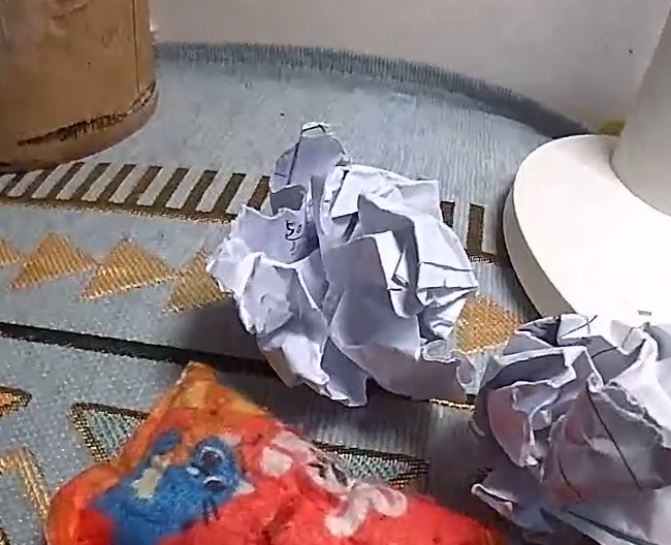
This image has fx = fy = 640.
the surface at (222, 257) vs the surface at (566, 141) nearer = surface at (222, 257)
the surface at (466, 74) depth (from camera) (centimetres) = 27.7
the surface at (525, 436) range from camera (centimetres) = 10.2
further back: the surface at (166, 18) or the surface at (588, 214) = surface at (166, 18)
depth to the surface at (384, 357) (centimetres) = 13.6
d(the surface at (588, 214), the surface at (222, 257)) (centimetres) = 12.8
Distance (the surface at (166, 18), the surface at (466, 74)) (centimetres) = 14.0
